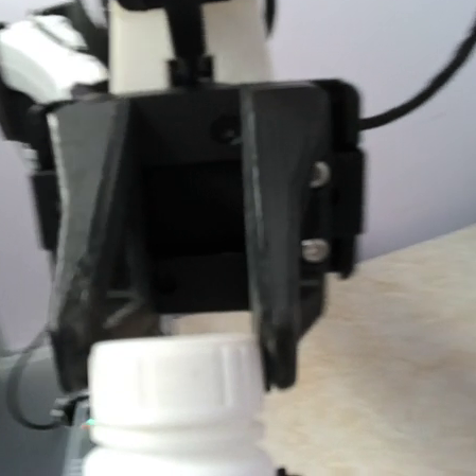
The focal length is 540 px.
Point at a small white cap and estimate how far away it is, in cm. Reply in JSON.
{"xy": [169, 381], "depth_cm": 7.7}
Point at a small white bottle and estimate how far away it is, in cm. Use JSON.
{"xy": [176, 401], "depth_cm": 7.6}
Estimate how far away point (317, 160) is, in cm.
11.7
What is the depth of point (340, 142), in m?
0.156
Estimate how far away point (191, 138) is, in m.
0.144
